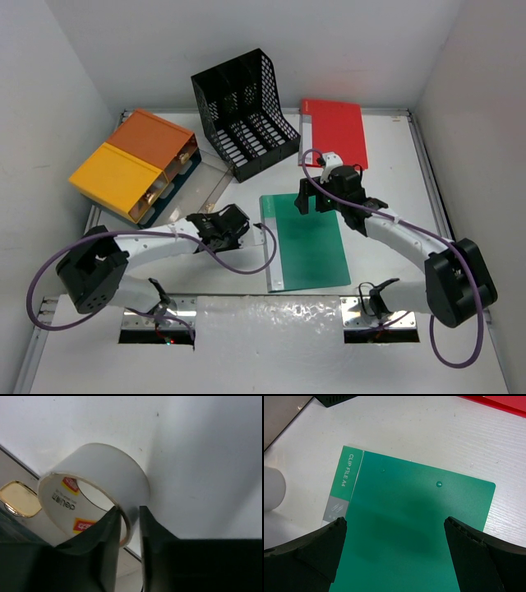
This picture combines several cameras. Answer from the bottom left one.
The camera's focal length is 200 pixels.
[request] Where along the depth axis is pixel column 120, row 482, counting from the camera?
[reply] 133 millimetres
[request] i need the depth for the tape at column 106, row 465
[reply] 135 millimetres
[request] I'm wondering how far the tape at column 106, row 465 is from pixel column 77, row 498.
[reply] 72 millimetres
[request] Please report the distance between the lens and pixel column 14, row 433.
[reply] 195 millimetres
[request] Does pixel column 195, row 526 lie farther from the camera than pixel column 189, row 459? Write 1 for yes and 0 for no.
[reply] 1
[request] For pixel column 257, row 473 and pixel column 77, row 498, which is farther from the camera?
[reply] pixel column 77, row 498
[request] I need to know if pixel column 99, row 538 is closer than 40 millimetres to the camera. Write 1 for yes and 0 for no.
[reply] 0
